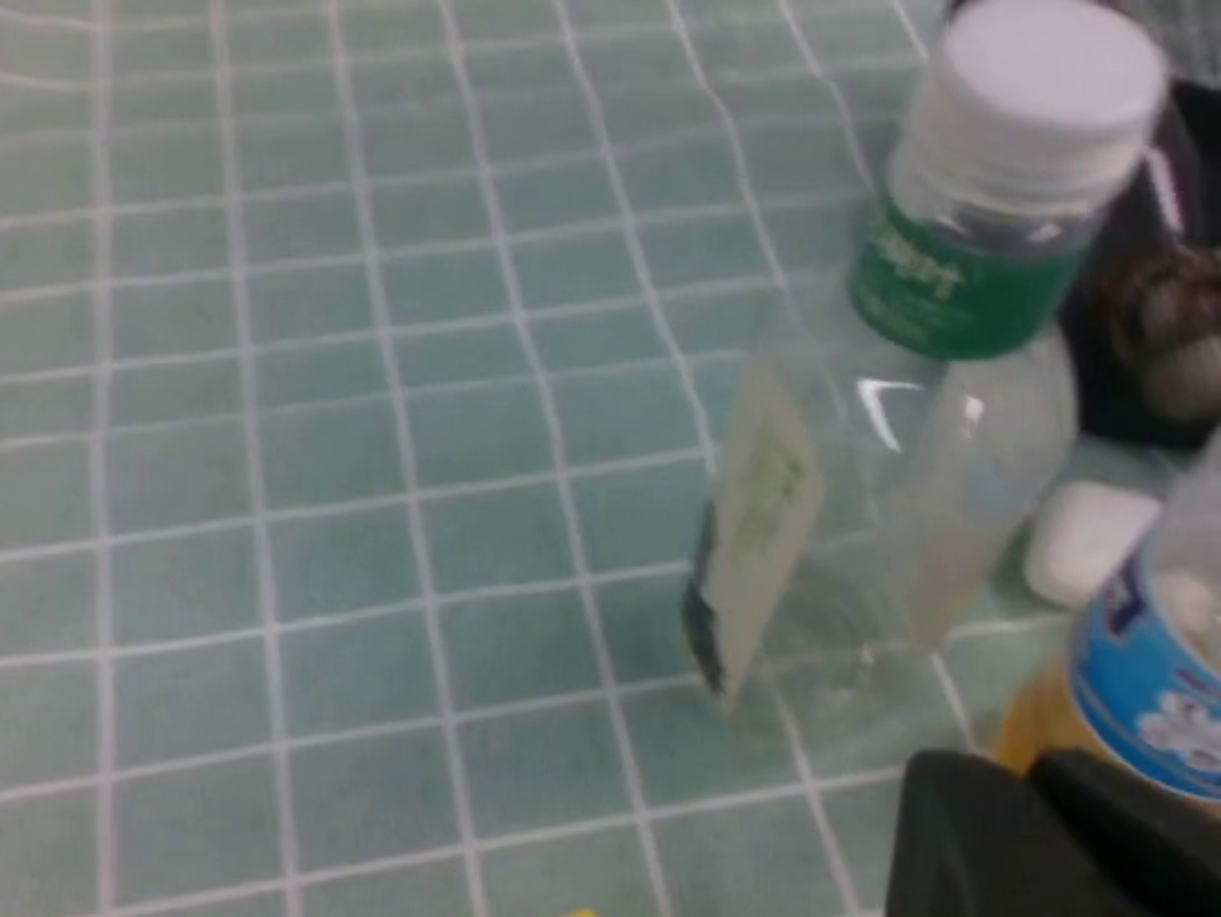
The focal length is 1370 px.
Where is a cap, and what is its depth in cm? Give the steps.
Pixel: (1036, 103)
Edges: (931, 66), (1148, 138)
Span in the image = √((1148 − 931)² + (138 − 66)²) = 229 px
True span ≈ 3.8 cm
Distance = focal length × true span / span in the image = 1370 × 3.8 / 229 = 22.7 cm
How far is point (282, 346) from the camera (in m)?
0.468
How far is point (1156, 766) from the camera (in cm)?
30.6
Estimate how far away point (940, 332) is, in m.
0.262
